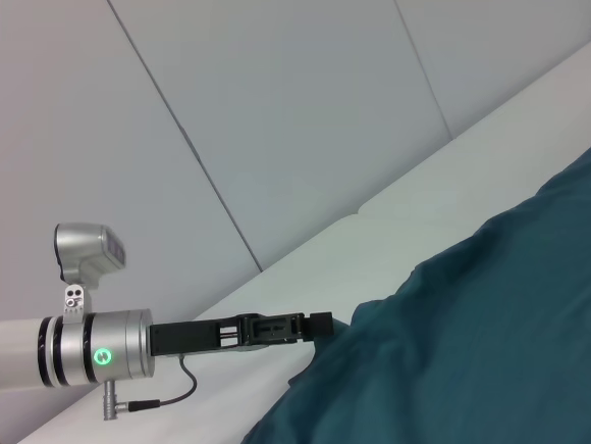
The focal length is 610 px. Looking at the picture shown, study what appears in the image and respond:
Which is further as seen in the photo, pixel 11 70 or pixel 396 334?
pixel 11 70

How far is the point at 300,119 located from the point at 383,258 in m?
0.269

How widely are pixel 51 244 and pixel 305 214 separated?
0.348m

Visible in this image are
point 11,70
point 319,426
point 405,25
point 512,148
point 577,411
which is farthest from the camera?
point 405,25

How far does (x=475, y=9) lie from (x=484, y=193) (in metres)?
0.389

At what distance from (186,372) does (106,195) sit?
9.86 inches

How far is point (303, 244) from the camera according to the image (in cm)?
90.0

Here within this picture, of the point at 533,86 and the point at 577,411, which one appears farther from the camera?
the point at 533,86

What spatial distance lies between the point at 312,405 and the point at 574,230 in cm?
28.4

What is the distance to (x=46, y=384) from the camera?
463 mm

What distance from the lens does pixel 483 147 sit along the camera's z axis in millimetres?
877

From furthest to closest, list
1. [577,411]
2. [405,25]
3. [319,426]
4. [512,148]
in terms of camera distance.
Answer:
[405,25] > [512,148] > [319,426] > [577,411]

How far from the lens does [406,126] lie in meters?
0.959

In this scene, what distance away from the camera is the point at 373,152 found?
0.942 meters

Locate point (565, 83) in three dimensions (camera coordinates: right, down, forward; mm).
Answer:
(413, -213, 954)

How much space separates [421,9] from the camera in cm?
94.0

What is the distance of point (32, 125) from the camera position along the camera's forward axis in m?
0.740

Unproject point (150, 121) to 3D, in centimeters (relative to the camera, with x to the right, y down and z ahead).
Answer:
(-18.6, -12.8, 79.6)

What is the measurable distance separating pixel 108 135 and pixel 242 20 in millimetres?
233

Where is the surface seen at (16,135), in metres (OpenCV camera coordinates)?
(-0.327, -0.102, 0.735)

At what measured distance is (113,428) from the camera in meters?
0.676

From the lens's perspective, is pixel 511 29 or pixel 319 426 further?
pixel 511 29

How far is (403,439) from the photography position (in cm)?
42.3
